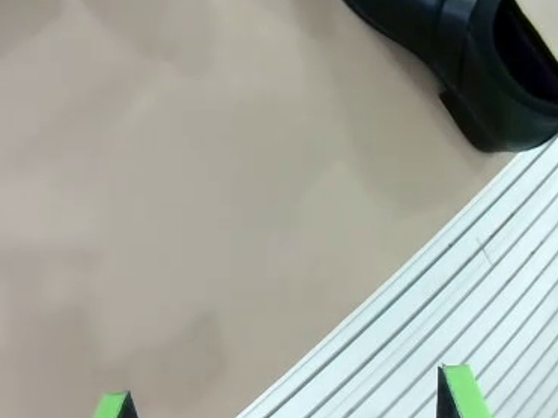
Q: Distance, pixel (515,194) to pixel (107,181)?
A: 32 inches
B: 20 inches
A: B: 20 inches
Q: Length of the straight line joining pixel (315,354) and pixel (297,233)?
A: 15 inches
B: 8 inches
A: B: 8 inches
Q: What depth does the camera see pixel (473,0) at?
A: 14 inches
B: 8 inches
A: A: 14 inches
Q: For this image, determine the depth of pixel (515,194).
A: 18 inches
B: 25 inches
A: B: 25 inches
